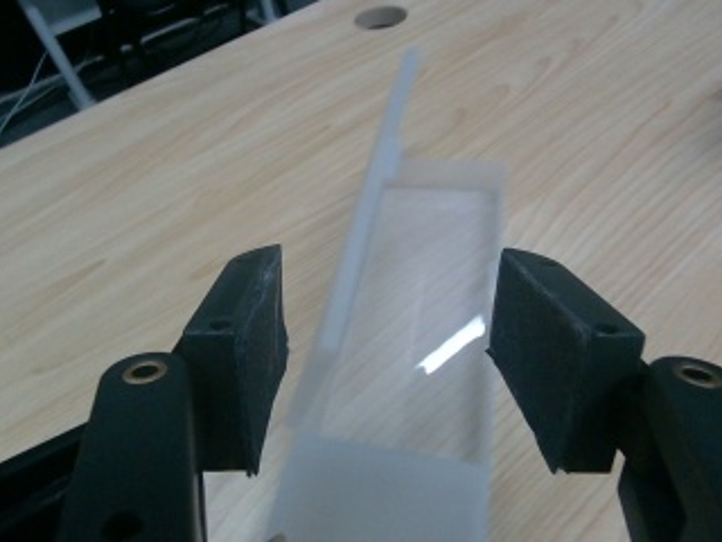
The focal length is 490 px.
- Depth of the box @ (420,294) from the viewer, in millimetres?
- Approx. 246 millimetres
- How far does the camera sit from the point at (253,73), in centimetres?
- Approx. 41.5 centimetres
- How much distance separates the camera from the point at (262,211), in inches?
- Approx. 11.9 inches
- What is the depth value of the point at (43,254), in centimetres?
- Approx. 30.1 centimetres
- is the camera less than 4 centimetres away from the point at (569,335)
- No
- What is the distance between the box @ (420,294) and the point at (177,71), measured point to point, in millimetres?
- Approx. 336 millimetres
